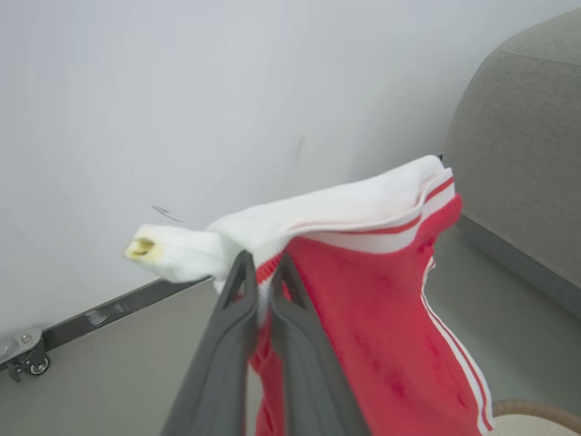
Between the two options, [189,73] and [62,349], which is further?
[62,349]

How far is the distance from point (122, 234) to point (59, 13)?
337 millimetres

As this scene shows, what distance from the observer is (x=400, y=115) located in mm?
699

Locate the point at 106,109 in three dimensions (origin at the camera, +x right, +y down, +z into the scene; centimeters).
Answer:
(-26.9, -16.0, 46.7)

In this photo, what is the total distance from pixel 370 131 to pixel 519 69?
11.84 inches

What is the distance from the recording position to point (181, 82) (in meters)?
0.493

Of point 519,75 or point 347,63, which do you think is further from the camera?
point 347,63

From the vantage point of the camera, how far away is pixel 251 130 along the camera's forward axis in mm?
579

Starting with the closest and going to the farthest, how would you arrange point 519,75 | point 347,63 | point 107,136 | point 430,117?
1. point 519,75
2. point 107,136
3. point 347,63
4. point 430,117

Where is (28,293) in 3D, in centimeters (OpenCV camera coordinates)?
(-47.7, 13.7, 54.8)

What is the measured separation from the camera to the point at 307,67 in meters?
0.564

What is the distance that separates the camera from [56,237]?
1.715ft

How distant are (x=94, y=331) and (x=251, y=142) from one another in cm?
49.7

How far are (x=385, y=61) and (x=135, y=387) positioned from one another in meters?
0.724

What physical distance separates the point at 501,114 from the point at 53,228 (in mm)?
680

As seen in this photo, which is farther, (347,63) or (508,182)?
(347,63)

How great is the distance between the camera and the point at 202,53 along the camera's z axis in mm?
486

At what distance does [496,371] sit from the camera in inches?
18.10

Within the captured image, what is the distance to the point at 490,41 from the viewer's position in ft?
2.268

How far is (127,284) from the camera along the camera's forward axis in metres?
0.626

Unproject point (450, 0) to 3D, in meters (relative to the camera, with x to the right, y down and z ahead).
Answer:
(0.284, -0.388, 0.610)

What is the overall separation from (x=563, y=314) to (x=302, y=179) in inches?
19.10

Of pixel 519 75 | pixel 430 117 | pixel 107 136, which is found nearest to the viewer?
pixel 519 75
